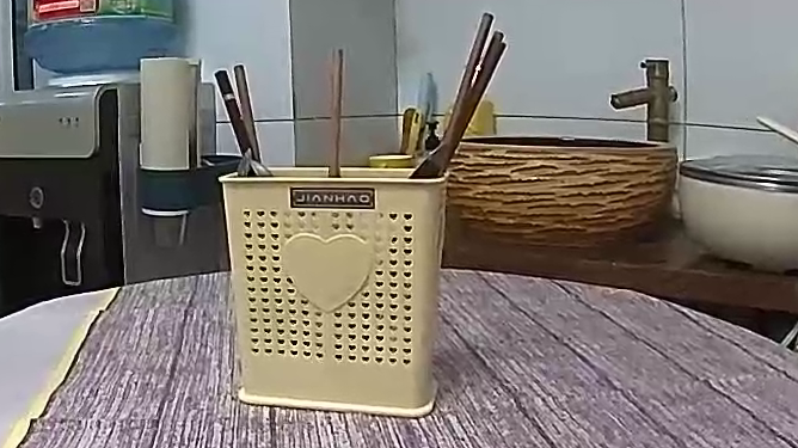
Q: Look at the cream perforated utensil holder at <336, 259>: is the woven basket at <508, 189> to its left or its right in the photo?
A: Right
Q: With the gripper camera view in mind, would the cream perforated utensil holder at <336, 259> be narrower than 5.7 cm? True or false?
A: False
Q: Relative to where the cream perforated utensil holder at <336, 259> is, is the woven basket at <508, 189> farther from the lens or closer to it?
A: Farther
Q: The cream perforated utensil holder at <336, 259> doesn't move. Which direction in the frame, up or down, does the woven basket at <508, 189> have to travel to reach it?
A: Down
